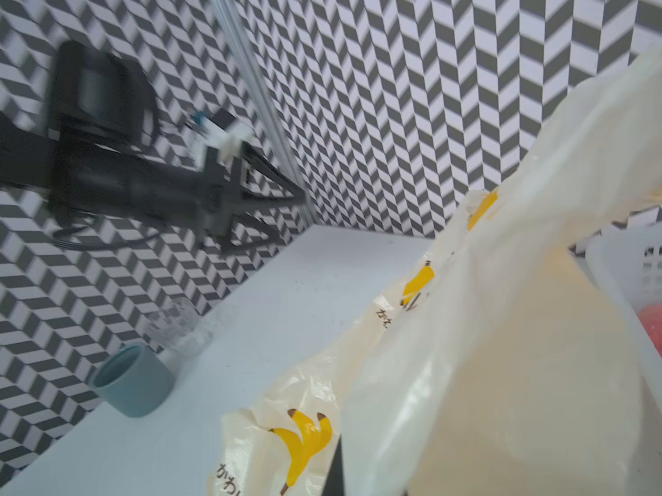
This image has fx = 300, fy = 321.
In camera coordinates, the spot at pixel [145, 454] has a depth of 37.5 cm.
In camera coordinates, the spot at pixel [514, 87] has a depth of 35.7 cm.
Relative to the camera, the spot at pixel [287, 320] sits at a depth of 48.2 cm.
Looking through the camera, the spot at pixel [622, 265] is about 27.6 cm away.
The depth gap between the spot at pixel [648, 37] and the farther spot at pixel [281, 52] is 27.8 cm.
